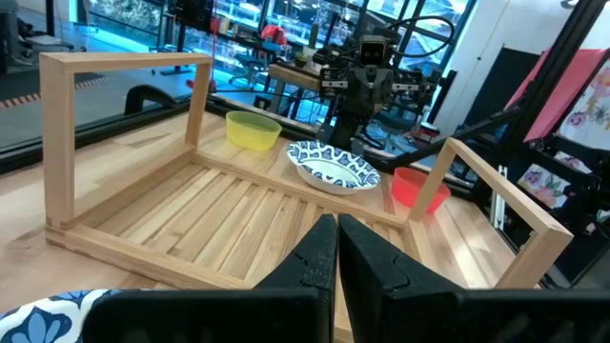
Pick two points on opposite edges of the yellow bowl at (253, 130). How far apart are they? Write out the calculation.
Real size ≈ 10.5 cm
Opposite edges: (226, 123), (276, 138)
Size in the image = √((276 - 226)² + (138 - 123)²) = 52 px
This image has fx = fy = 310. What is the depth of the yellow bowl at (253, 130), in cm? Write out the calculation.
Depth = focal length × real size / size in the image = 310 × 10.5 / 52 = 62.6 cm
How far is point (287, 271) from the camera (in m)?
0.065
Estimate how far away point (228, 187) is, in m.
0.473
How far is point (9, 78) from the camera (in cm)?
268.9
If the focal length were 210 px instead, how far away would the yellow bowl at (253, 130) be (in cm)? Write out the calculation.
Depth = focal length × real size / size in the image = 210 × 10.5 / 52 = 42.4 cm
